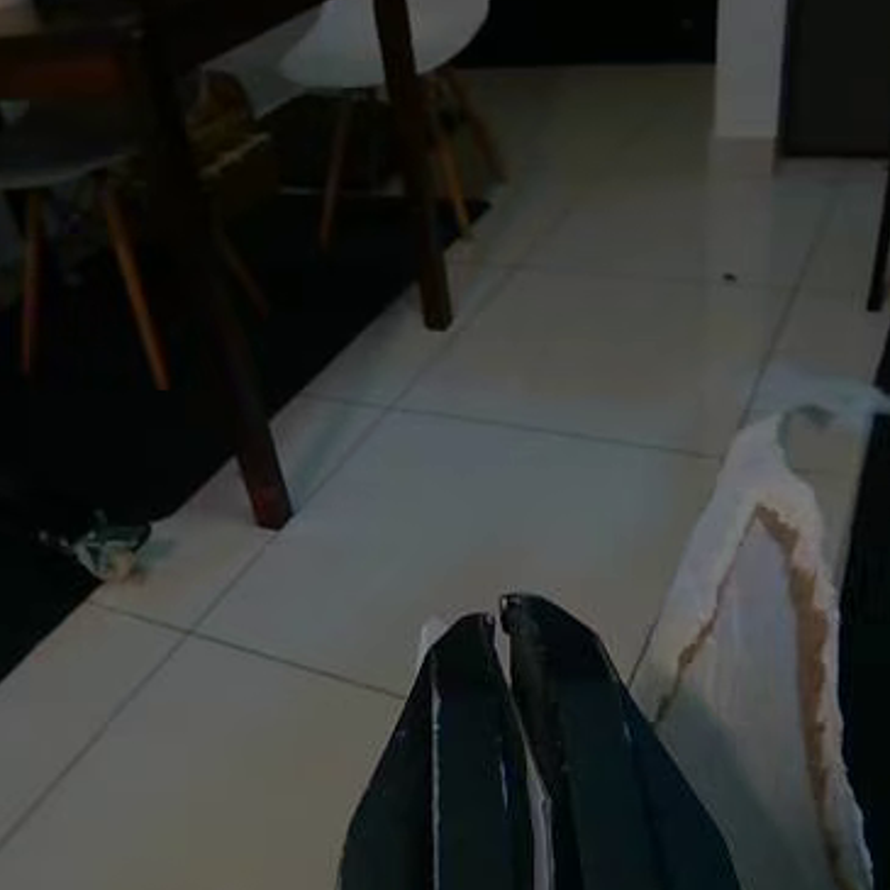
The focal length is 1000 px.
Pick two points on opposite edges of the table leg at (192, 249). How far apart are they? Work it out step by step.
Physical size ≈ 61.6 cm
Edges: (137, 46), (269, 528)
Apparent size = √((269 - 137)² + (528 - 46)²) = 500 px
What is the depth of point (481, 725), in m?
0.081
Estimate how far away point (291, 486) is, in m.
1.441
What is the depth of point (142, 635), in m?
1.243
